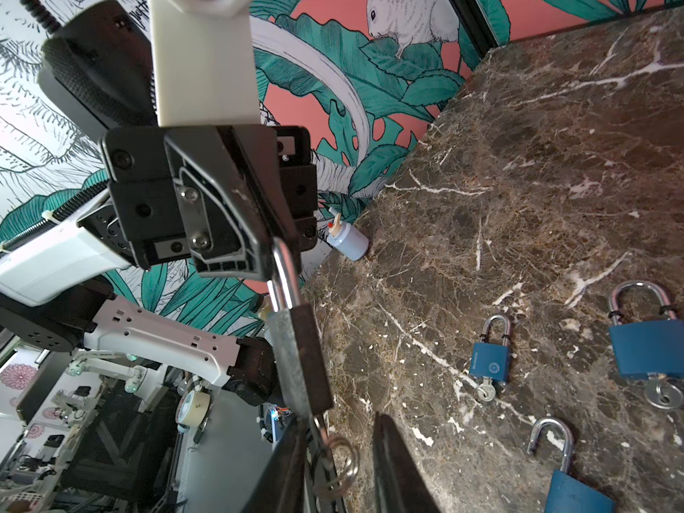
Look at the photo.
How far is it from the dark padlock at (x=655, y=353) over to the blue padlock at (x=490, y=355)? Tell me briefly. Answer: 4.8 inches or so.
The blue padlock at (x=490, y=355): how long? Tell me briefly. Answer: 3.6 inches, roughly.
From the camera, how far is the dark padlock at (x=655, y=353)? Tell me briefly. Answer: 8.6 inches from the camera.
